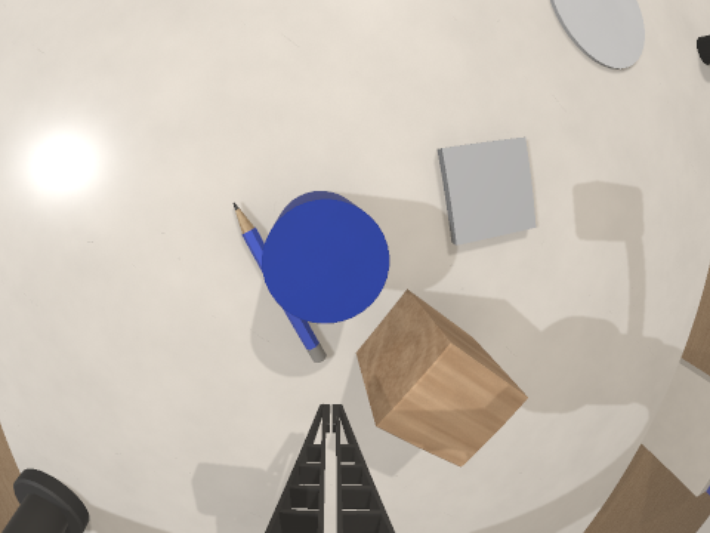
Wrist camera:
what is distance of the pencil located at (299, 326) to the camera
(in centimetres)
22.2
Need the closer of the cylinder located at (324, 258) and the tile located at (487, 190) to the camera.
cylinder
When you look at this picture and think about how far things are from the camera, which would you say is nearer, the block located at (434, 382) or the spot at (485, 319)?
block located at (434, 382)
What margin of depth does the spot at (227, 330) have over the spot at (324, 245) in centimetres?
7.2
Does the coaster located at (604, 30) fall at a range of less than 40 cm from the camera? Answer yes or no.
yes
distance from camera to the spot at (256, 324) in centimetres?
22.7
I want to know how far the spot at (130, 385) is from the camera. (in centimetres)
22.8
